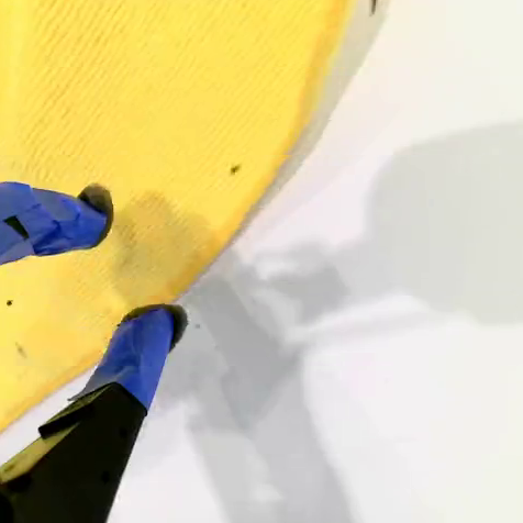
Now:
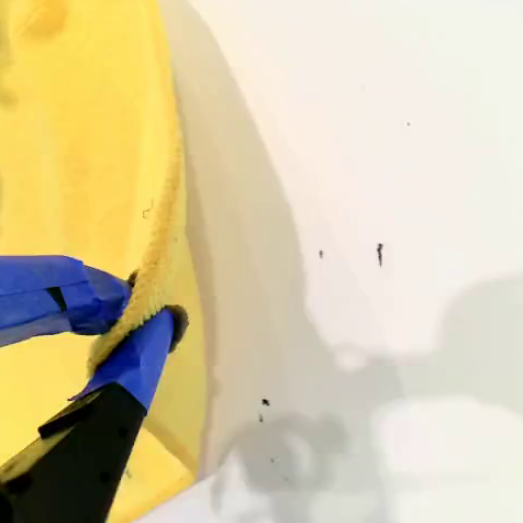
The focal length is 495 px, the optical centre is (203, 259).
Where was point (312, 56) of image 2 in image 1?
out of view
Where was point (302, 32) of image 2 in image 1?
out of view
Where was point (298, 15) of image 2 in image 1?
out of view
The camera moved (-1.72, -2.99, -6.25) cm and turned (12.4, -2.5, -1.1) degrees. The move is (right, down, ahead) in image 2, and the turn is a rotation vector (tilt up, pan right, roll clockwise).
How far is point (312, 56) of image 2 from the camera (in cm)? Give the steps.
In image 1: out of view, so can't triangulate
Estimated depth: about 18.3 cm
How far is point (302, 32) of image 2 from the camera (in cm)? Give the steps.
In image 1: out of view, so can't triangulate
Estimated depth: about 18.3 cm
